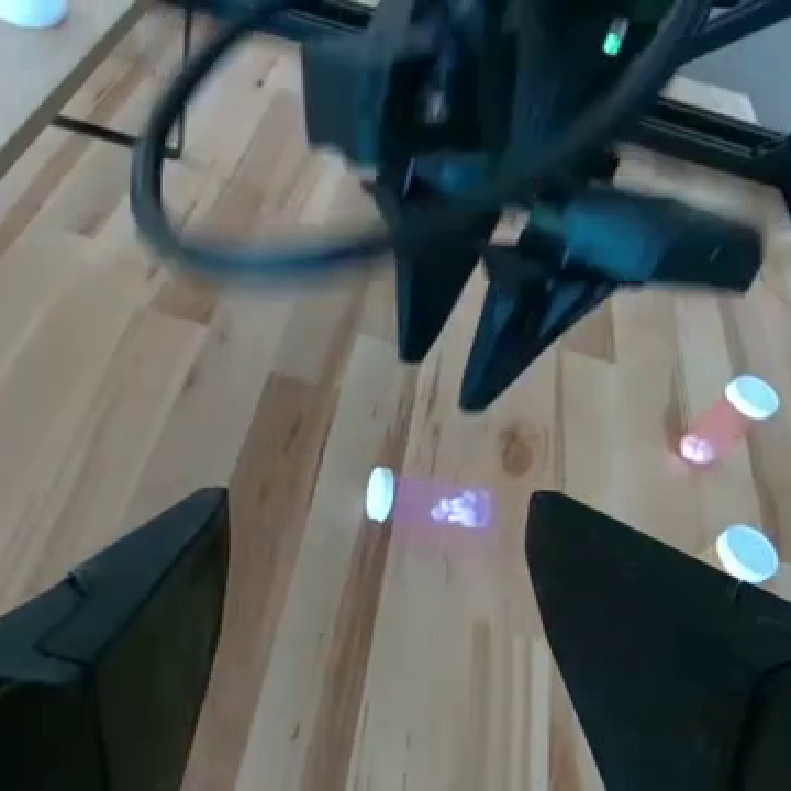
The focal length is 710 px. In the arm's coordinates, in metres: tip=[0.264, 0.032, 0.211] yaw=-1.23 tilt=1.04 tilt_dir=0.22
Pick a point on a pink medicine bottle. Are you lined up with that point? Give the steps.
Pink medicine bottle: at (750, 403)
Spot straight below the gripper: below the picture
Error right in the picture ≈ 0.262 m
Error up in the picture ≈ 0.195 m
Picture right, in the arm's axes = (cos(yaw), sin(yaw)) = (cos(-1.23), sin(-1.23)) = (0.334, -0.942)
Picture up, in the arm's axes = (-sin(yaw), cos(yaw)) = (0.942, 0.334)
Move = error right * picture right + error up * picture up = 0.262 * (0.334, -0.942) + 0.195 * (0.942, 0.334) = (0.271, -0.182) m
Target = tip + move = (0.264, 0.032) + (0.271, -0.182) = (0.535, -0.150) m
Distance to move = sqrt(0.271^2 + (-0.182)^2) = 0.326 m
Lined up (within 0.02 m)? 0.326 >= 0.02, so no
